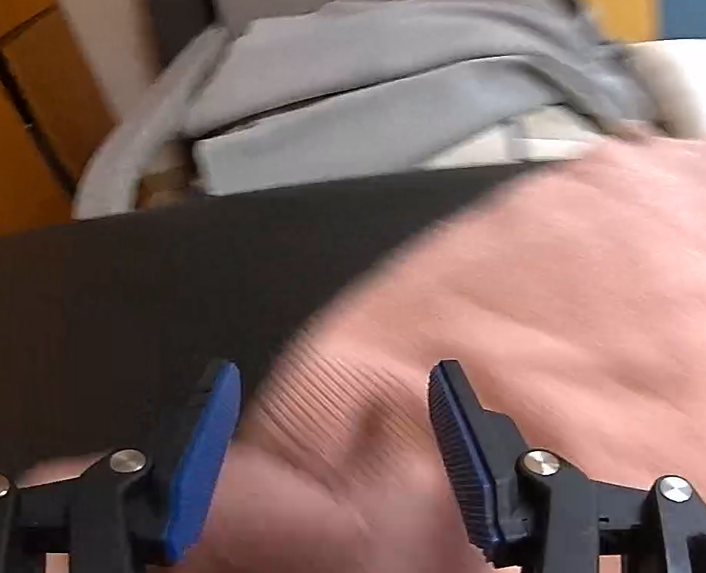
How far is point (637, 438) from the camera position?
141 mm

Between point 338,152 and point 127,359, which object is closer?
point 127,359

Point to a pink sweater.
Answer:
(640,322)

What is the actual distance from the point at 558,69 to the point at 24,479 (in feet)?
2.137

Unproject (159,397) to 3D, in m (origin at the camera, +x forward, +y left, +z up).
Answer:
(0.231, 0.101, -0.060)

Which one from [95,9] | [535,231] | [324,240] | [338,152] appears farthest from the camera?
[95,9]

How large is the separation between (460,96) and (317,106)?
6.48 inches

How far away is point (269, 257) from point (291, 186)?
0.070 m

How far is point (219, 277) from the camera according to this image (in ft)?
0.926

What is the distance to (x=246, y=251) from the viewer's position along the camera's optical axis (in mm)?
292

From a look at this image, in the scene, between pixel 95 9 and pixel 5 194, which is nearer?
pixel 5 194

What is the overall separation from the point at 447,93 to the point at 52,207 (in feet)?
2.897

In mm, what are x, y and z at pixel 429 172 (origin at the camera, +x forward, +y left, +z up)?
(301, -50, 74)

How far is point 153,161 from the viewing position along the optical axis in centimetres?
53.5

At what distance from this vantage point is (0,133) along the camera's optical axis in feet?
2.463

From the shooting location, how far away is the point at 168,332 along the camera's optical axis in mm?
261

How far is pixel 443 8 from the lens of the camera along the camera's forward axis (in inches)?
21.36

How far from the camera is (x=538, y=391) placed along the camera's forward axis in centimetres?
16.4
